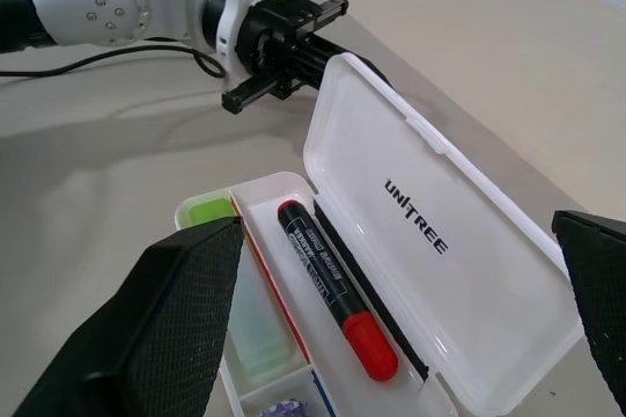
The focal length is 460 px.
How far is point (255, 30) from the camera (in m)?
0.289
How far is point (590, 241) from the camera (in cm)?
8.7
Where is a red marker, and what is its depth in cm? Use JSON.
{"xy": [359, 324], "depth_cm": 23.5}
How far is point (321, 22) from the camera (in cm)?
31.2
